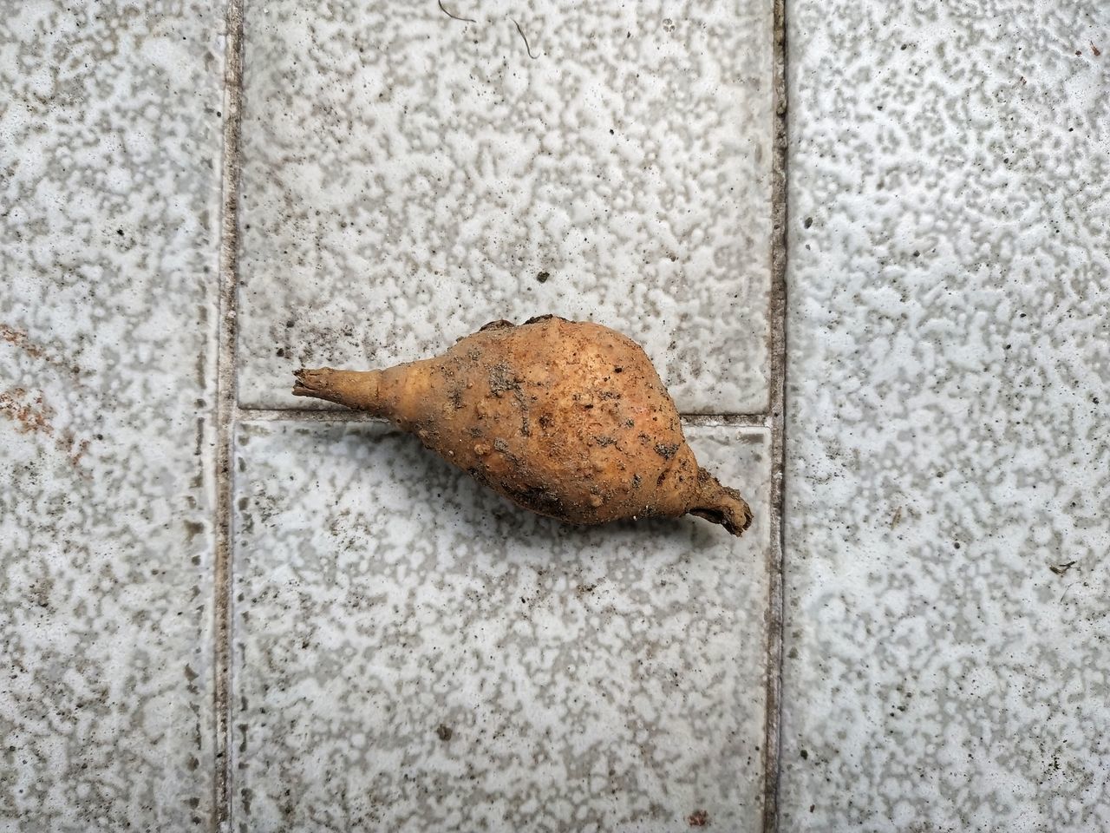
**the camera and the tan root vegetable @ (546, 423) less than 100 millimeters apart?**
no

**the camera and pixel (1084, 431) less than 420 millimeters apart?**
yes

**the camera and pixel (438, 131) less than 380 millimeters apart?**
yes

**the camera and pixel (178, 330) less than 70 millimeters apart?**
no

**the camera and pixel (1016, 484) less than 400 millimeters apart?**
yes

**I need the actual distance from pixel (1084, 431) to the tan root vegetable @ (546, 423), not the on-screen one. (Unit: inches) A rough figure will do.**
5 inches

